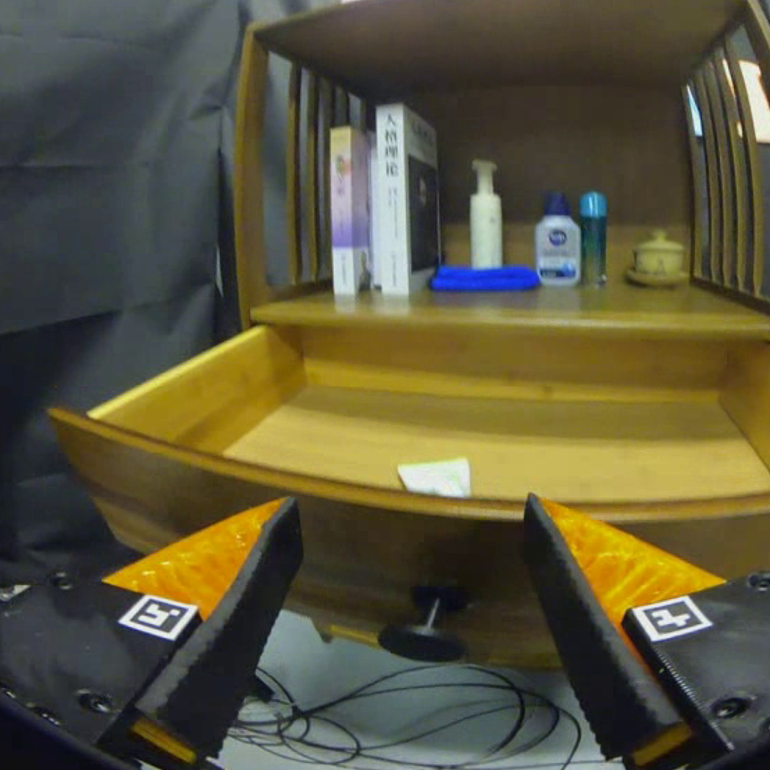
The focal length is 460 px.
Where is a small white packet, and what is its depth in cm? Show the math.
Location: (435, 477)
Opposite edges: (402, 481), (470, 477)
Size in the image = √((470 - 402)² + (481 - 477)²) = 68 px
Real size ≈ 5.0 cm
Depth = focal length · real size / size in the image = 460 · 5.0 / 68 = 33.8 cm
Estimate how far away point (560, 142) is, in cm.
64.3
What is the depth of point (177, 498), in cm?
18.5
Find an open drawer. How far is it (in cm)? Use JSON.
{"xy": [496, 441], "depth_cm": 38.2}
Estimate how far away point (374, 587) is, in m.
0.168
